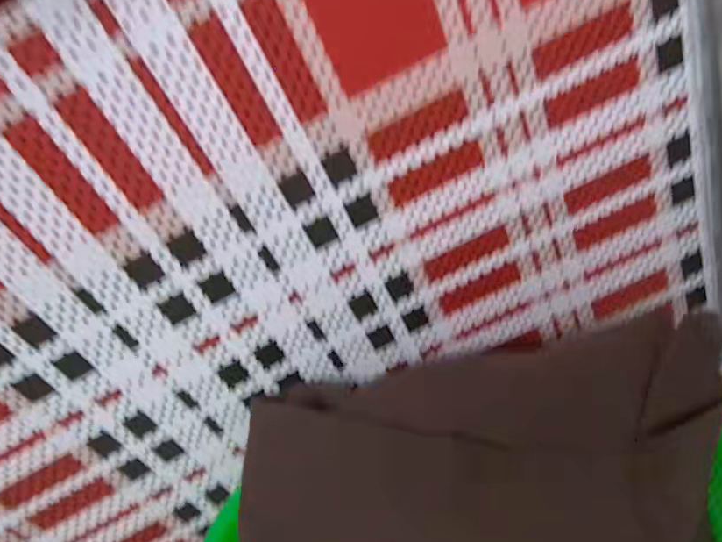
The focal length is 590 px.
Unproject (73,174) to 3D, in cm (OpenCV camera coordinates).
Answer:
(-16.3, -4.9, 36.9)

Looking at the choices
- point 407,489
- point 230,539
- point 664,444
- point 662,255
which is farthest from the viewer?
point 662,255

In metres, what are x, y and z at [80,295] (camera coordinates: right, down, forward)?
(-0.179, 0.017, 0.406)

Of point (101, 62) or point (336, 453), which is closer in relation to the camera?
point (101, 62)

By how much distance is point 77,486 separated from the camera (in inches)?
18.82

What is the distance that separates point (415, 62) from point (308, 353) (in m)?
0.215

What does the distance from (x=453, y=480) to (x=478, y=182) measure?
0.631 ft

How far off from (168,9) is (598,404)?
329 mm

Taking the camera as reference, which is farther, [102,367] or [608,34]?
[102,367]

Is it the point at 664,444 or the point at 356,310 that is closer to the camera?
the point at 664,444

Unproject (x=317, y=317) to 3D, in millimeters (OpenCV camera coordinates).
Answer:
(-30, 35, 452)

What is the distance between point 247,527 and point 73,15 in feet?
0.944

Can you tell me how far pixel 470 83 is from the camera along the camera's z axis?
386 millimetres

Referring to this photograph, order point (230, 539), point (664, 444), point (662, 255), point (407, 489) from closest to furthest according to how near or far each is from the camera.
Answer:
point (664, 444) < point (407, 489) < point (230, 539) < point (662, 255)

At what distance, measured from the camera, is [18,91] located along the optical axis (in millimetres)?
342

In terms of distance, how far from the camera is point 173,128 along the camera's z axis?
367 millimetres

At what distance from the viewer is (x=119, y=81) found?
349 millimetres

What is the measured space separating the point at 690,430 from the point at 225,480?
0.373 meters

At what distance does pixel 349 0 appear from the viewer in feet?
1.155

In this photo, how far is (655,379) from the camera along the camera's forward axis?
0.349 m

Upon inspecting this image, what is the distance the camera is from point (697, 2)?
371 mm

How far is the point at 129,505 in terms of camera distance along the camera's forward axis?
1.638 ft
